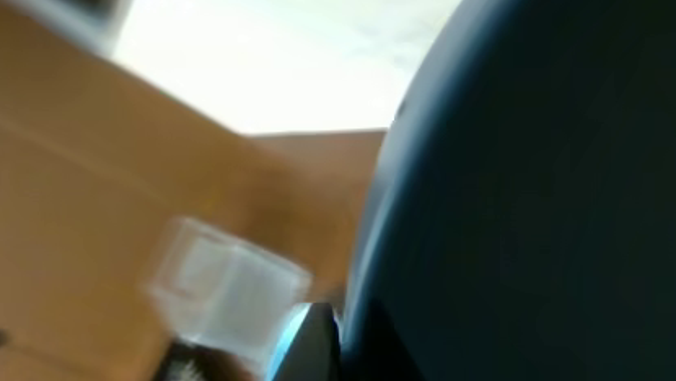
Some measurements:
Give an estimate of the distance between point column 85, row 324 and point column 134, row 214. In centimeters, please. The distance from point column 85, row 324 to point column 134, row 214 is 25.3 cm.
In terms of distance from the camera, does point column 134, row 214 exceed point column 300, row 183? Yep.
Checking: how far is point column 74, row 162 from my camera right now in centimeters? Relative to the camera, point column 74, row 162 sits at a depth of 112.0 cm.
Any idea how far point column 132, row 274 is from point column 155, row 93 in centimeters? The distance separating point column 132, row 274 and point column 155, row 93 is roughly 40.8 cm.
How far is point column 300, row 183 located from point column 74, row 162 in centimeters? As the crow flies, point column 300, row 183 to point column 74, row 162 is 58.7 cm.
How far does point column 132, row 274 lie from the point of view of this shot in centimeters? The range from the camera to point column 132, row 274 is 118.8 cm.
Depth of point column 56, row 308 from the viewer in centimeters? The range from the camera to point column 56, row 308 is 112.3 cm.
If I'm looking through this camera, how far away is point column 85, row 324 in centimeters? From where the picture was taken, point column 85, row 324 is about 115.2 cm away.
